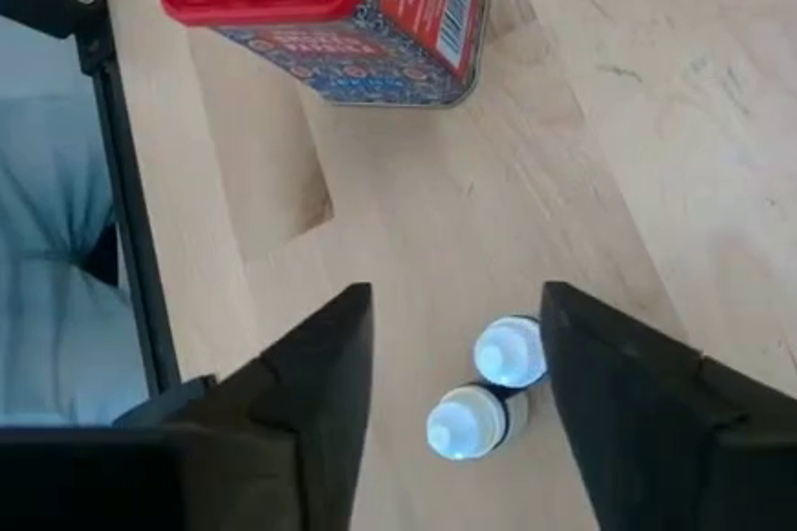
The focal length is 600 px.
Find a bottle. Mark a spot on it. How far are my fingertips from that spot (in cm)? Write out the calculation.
Where the fingertips would meet: pixel (455, 308), depth ≈ 10.9 cm
Bottle: pixel (479, 414), depth ≈ 15.5 cm
Ahead = object depth - fingertip depth = 15.5 - 10.9 = 4.6 cm
Right of the fingertips ≈ 1.1 cm
Down from the fingertips ≈ 3.6 cm
Distance = sqrt(ahead^2 + right^2 + down^2) = sqrt(4.6^2 + 1.1^2 + 3.6^2) = 5.9 cm
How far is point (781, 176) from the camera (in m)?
0.16
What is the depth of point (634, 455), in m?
0.07
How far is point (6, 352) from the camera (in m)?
0.63
